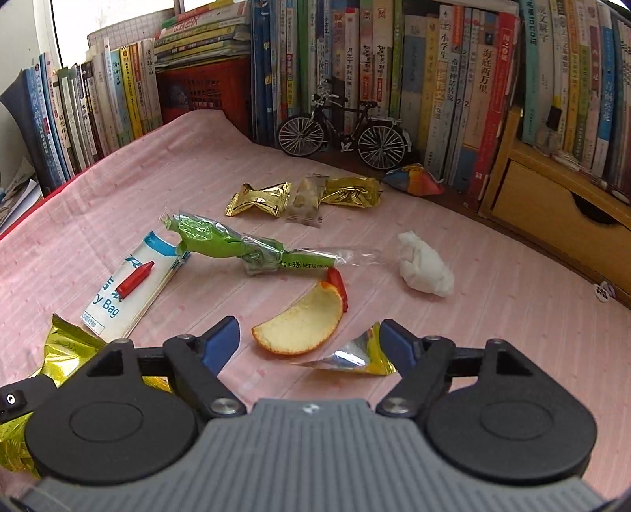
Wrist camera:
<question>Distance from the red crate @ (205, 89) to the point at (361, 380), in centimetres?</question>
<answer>50 centimetres</answer>
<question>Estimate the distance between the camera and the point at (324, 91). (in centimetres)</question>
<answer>36 centimetres</answer>
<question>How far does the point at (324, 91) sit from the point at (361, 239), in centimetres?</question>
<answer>23 centimetres</answer>
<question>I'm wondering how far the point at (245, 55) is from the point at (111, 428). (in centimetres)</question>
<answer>48 centimetres</answer>
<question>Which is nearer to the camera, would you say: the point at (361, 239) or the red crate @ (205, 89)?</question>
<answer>The point at (361, 239)</answer>
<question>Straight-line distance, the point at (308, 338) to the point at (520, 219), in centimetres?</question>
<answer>27 centimetres</answer>
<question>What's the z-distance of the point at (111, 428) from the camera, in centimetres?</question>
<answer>4 centimetres</answer>
